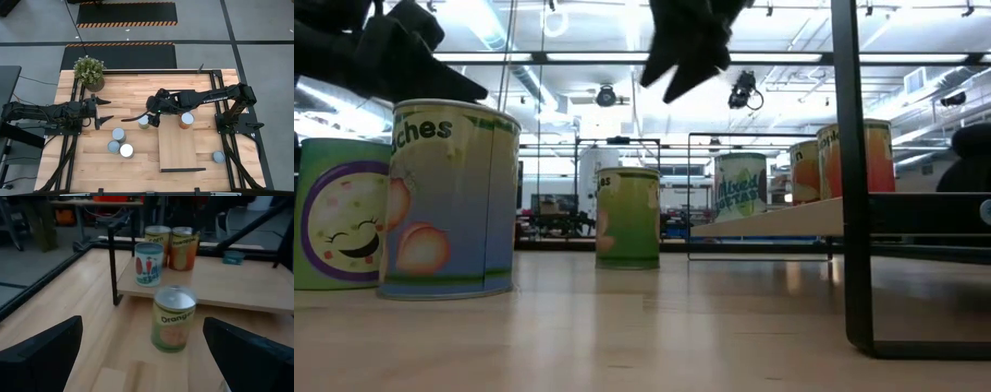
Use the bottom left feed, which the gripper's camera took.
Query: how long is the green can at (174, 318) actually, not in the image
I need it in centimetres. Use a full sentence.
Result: The span of the green can at (174, 318) along its longest direction is 11.4 cm.
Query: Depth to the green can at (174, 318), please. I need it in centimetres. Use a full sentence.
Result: The distance between the lens and the green can at (174, 318) is 26.3 cm.
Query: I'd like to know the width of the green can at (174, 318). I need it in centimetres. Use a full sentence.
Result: To fit around the green can at (174, 318), the fingers should spread 6.1 cm.
